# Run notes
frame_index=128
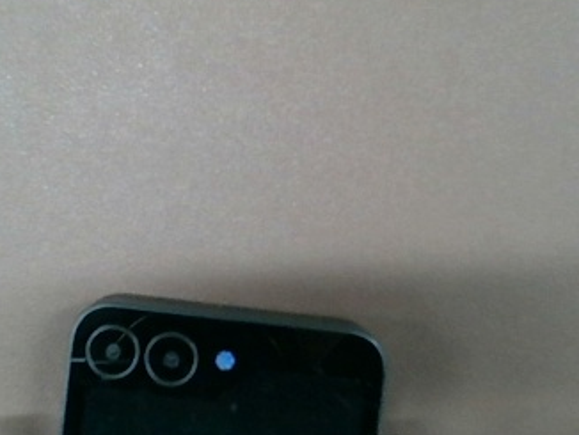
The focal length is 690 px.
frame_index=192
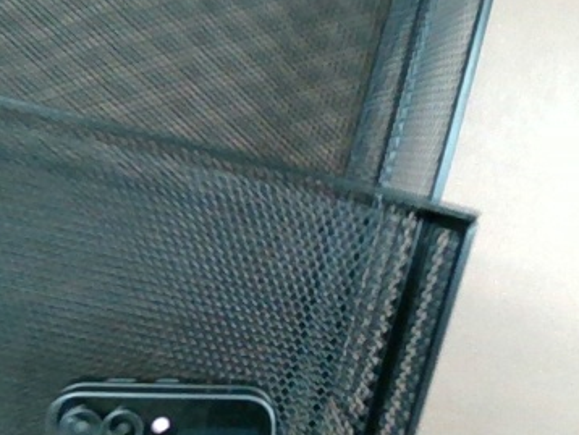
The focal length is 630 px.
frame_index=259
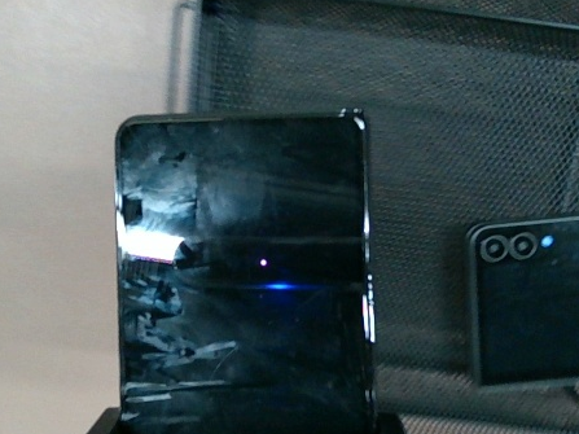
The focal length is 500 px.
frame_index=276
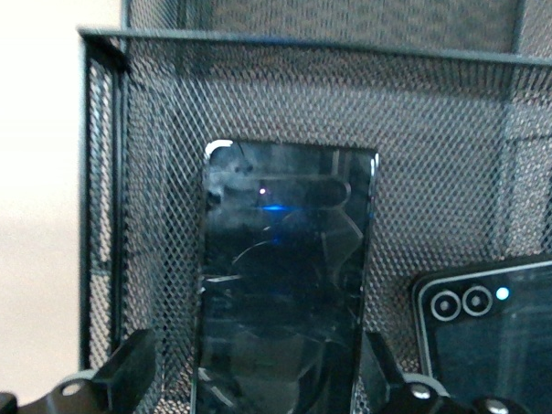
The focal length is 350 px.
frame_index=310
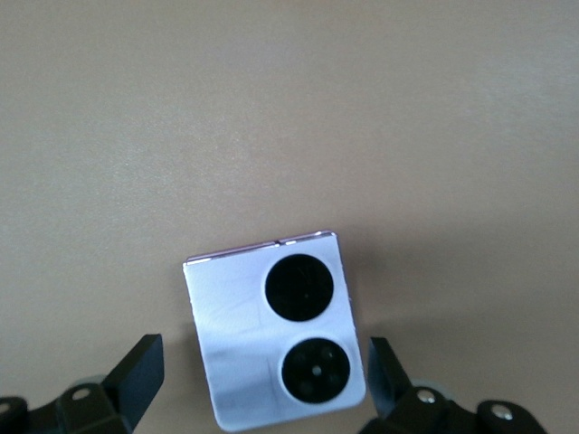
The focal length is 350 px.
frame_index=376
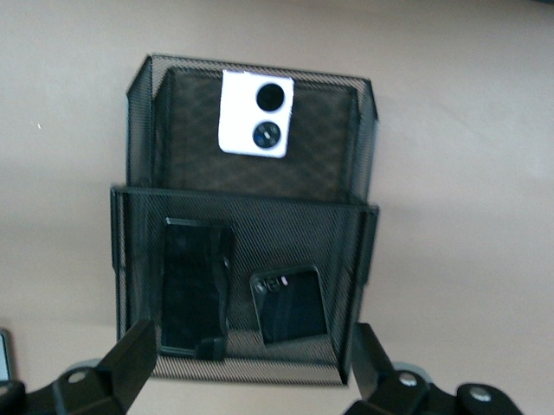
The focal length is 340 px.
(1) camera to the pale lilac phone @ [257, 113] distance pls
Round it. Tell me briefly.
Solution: Roughly 14 inches.
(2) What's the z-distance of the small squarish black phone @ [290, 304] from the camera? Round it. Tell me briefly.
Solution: 14 inches, roughly.
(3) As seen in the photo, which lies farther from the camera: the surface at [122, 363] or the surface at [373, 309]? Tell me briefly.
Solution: I'd go with the surface at [373, 309].
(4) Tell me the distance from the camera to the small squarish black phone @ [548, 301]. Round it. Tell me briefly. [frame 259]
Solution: Depth: 9 inches.
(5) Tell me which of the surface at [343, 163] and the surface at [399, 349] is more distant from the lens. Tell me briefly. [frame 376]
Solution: The surface at [399, 349] is more distant.
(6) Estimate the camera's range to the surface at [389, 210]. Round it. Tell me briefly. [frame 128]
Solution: 7 inches or so.
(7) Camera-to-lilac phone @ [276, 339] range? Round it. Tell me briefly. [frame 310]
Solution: The lilac phone @ [276, 339] sits about 6 inches away.
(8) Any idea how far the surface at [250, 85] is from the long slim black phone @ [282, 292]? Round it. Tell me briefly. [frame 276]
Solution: roughly 4 inches
